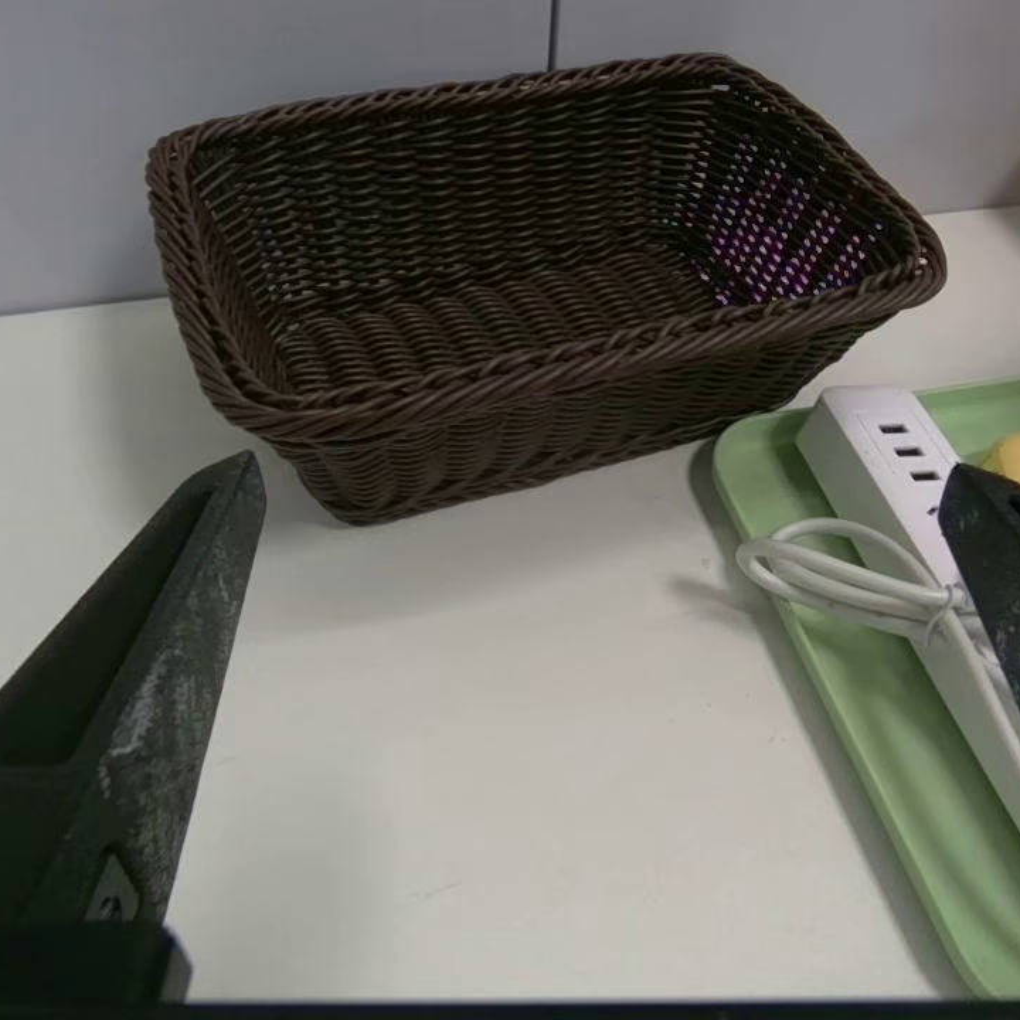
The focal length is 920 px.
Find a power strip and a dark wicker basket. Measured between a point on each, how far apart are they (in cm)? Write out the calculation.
Power strip: at (873, 444), depth ≈ 38.0 cm
Dark wicker basket: at (513, 274), depth ≈ 48.8 cm
Offset in the image plane ≈ 18.1 cm
Depth offset = 48.8 - 38.0 = 10.8 cm
Distance = √(offset in the image plane² + depth offset²) = √(18.1² + 10.8²) = 21.1 cm
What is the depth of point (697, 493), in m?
0.407
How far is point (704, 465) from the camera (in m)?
0.419
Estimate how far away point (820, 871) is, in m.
0.300
